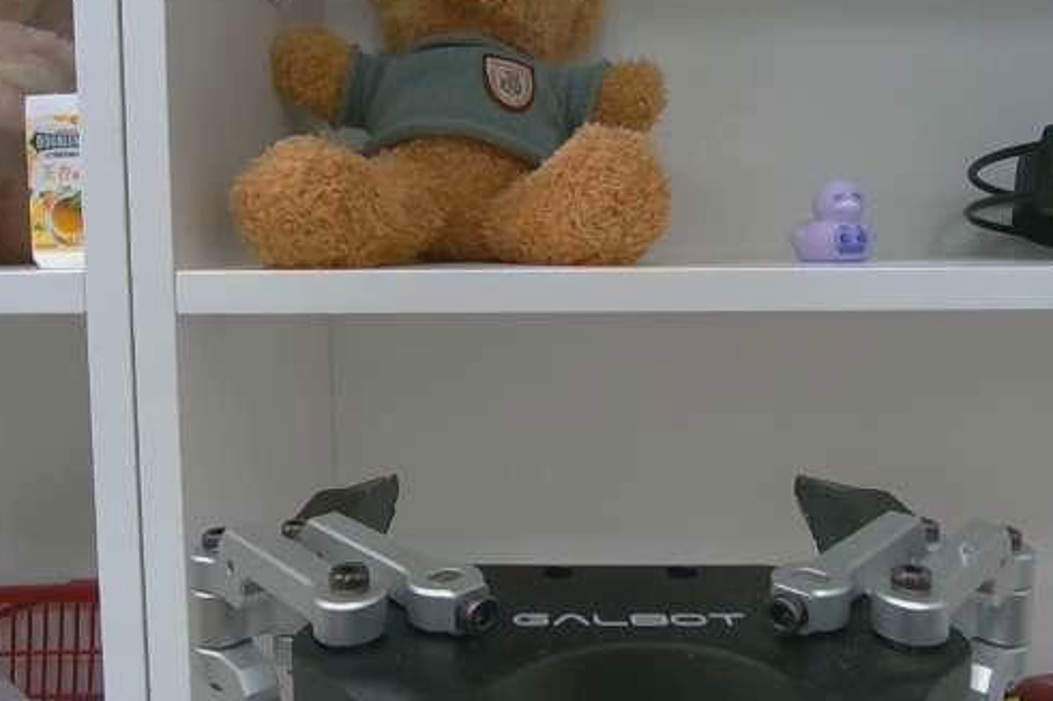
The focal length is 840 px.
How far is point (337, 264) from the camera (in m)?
0.37
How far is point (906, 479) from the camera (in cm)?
60.1
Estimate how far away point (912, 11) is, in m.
0.58
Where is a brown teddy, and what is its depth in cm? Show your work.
Location: (509, 153)
Endpoints: (281, 94), (662, 91)
Span in pixels = √((662 - 281)² + (94 - 91)²) = 381 px
Physical span ≈ 21.9 cm
Distance from the camera = focal length · physical span / span in pixels = 840 · 21.9 / 381 = 48.3 cm
